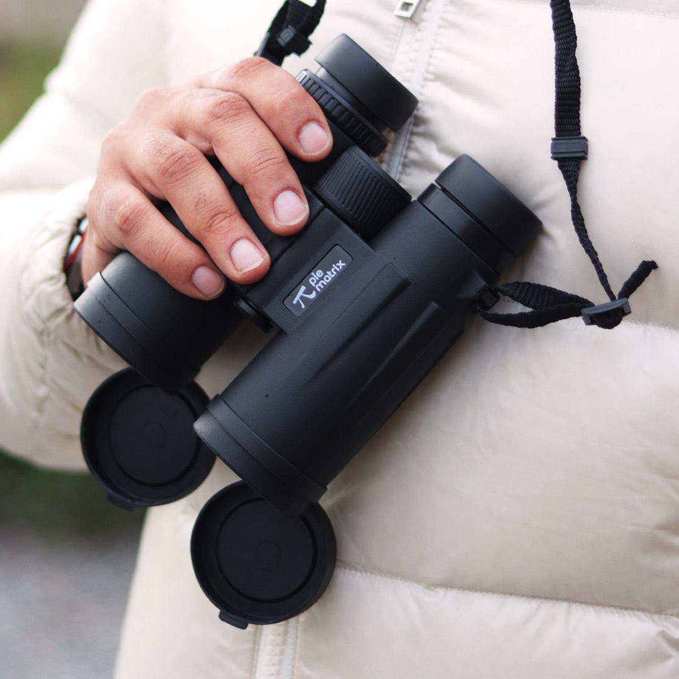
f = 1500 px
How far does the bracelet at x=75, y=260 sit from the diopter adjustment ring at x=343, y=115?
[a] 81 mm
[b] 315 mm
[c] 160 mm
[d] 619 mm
[c]
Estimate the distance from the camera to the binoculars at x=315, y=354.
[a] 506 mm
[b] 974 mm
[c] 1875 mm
[a]
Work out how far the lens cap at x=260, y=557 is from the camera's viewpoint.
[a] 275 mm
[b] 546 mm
[b]
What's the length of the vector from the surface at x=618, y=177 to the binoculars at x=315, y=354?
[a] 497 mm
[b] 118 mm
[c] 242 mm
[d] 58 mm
[b]
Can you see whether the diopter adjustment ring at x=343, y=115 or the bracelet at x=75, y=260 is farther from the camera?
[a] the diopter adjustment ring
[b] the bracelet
[b]
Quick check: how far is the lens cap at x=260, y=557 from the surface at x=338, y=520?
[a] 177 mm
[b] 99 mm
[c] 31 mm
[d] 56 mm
[c]
